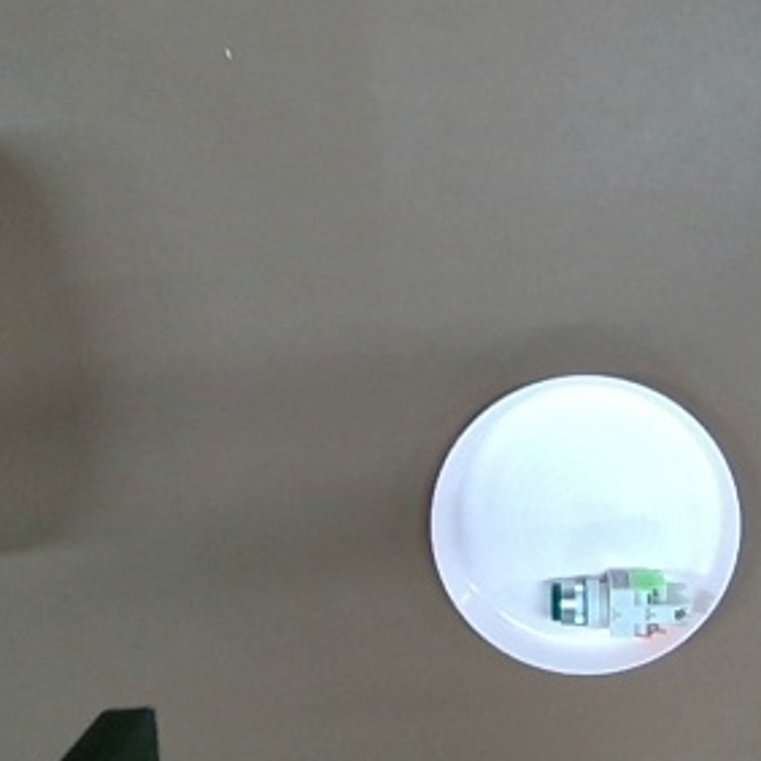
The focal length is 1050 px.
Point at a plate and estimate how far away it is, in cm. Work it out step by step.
Position in the image: (576, 476)
Edges: (433, 524), (740, 524)
Span in pixels = 740 - 433 = 307 px
True span ≈ 18.4 cm
Depth = focal length · true span / span in pixels = 1050 · 18.4 / 307 = 62.9 cm
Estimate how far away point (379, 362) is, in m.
0.63
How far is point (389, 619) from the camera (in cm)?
65.1
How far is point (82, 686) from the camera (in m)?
0.66
